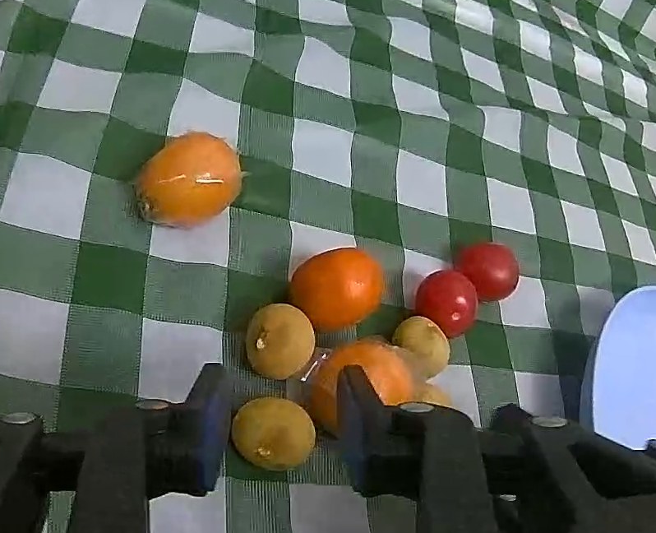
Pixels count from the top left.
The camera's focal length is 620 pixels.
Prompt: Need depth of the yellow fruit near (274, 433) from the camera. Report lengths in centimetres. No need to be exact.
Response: 21

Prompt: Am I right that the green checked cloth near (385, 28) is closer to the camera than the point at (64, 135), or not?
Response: no

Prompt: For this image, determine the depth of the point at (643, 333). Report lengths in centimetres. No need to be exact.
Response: 34

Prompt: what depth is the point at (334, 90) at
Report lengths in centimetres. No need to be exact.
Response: 33

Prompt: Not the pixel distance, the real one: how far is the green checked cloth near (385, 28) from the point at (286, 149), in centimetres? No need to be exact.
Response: 14

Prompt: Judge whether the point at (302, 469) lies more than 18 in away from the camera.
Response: no

